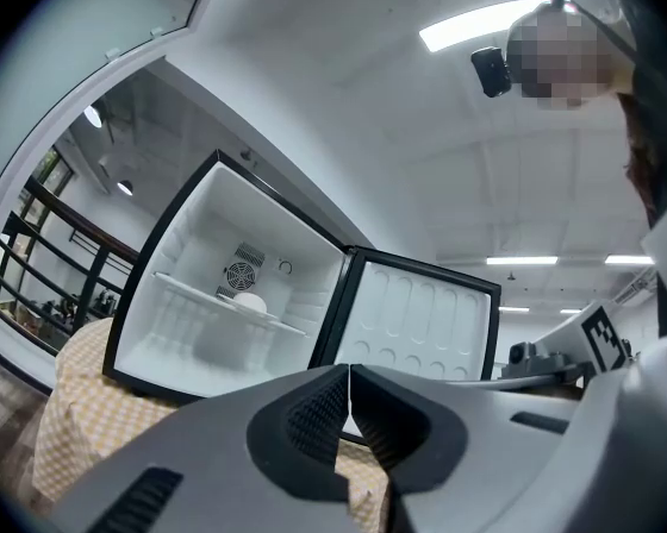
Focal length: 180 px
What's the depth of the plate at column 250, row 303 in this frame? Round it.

~0.4m

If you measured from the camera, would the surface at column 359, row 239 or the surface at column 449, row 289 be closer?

the surface at column 449, row 289

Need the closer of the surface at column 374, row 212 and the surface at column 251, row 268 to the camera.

the surface at column 251, row 268

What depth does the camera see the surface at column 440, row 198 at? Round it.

~2.7m

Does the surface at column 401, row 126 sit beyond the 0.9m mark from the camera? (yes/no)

yes

